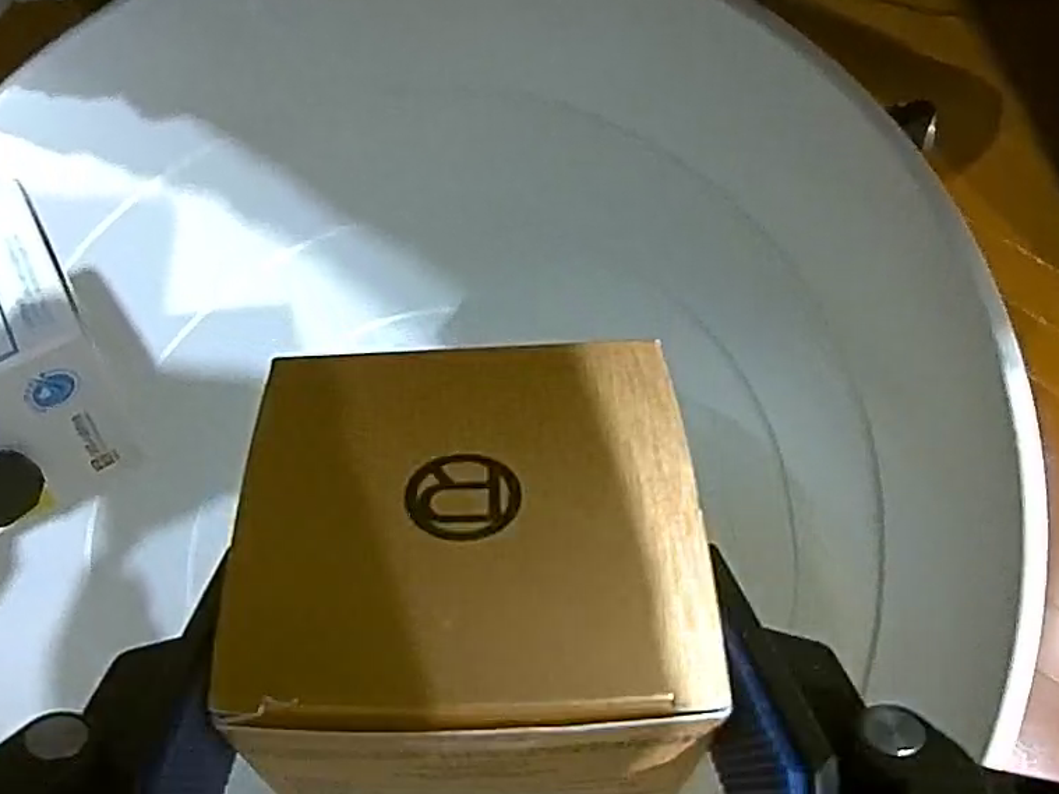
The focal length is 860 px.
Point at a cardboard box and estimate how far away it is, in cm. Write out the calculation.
Position in the image: (466, 585)
Edge pixels: (224, 593), (709, 572)
Span in pixels = √((709 - 224)² + (593 - 572)²) = 485 px
Real span ≈ 5.6 cm
Depth = focal length × real span / span in pixels = 860 × 5.6 / 485 = 9.9 cm
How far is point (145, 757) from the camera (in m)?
0.071
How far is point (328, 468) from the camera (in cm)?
10.7
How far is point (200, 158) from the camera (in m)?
0.220
